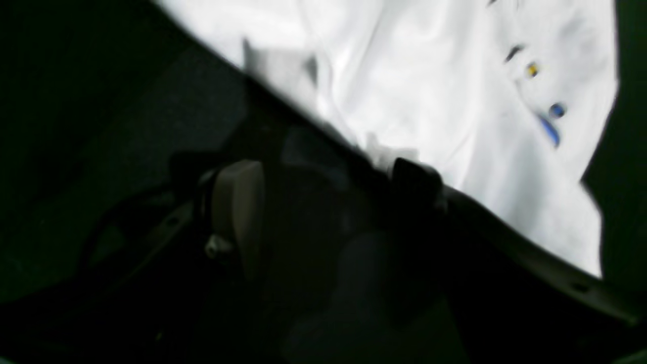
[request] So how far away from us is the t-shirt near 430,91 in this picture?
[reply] Its depth is about 0.163 m.
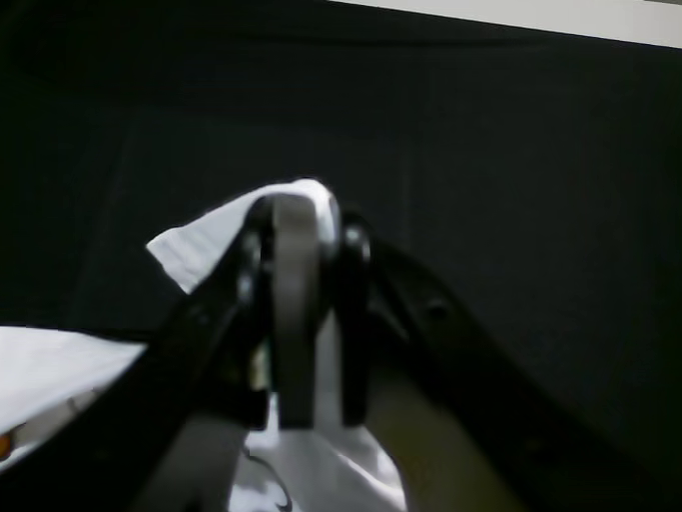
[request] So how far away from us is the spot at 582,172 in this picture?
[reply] Its depth is about 0.417 m.
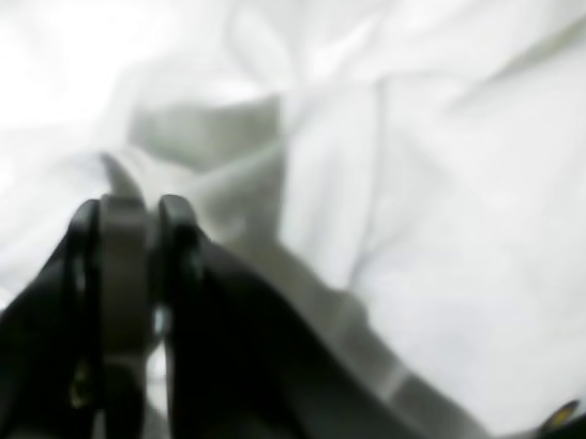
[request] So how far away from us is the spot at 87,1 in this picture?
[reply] Its depth is about 0.151 m.
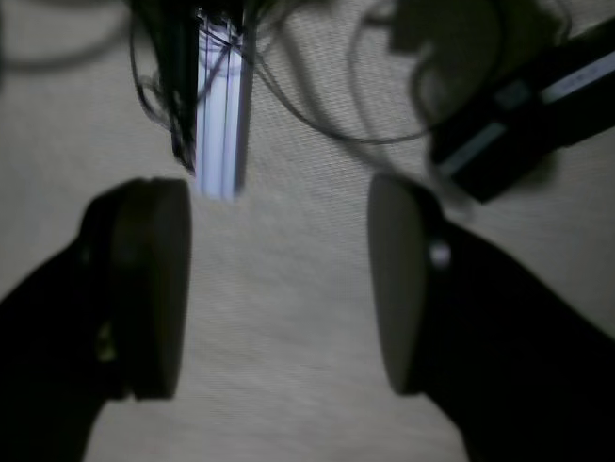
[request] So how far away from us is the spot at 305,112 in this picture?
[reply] Its depth is about 0.262 m.
